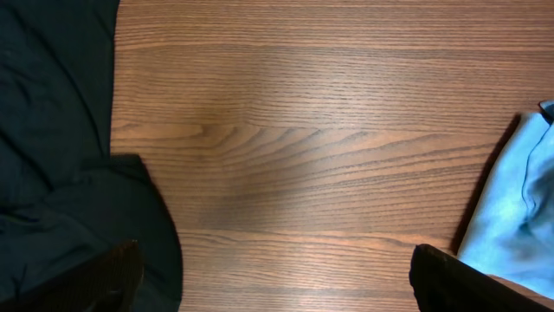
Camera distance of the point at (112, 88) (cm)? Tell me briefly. The point at (112, 88) lies at roughly 31.2 cm from the camera.
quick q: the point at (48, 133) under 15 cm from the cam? no
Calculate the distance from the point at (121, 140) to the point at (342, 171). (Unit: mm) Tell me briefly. The point at (121, 140) and the point at (342, 171) sit about 256 mm from each other.
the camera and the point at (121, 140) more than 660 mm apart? no
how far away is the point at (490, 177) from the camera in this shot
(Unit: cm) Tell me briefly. From the viewpoint of this photo, the point at (490, 177) is 31.2 cm away.
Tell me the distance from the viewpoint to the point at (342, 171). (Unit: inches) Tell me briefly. The point at (342, 171) sits 12.8 in from the camera.
